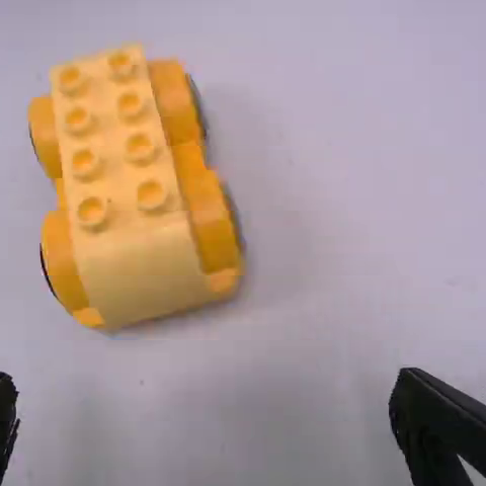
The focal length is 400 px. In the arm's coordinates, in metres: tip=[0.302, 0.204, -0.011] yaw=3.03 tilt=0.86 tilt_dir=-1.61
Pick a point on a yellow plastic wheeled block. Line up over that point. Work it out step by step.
Yellow plastic wheeled block: at (132, 193)
Where the gripper would land: (215, 398)
Offset right in the picture ~ -0.017 m
Offset up in the picture ~ 0.048 m
Picture right, in the arm's axes = (cos(yaw), sin(yaw)) = (cos(3.03), sin(3.03)) = (-0.994, 0.111)
Picture up, in the arm's axes = (-sin(yaw), cos(yaw)) = (-0.111, -0.994)
Move = offset right * picture right + offset up * picture up = -0.017 * (-0.994, 0.111) + 0.048 * (-0.111, -0.994) = (0.012, -0.050) m
Goal = tip + move = (0.302, 0.204) + (0.012, -0.050) = (0.314, 0.154) m
Distance to move = sqrt(0.012**2 + (-0.050)**2) = 0.051 m
Lined up already (within 0.02 m)? 0.051 >= 0.02, so no
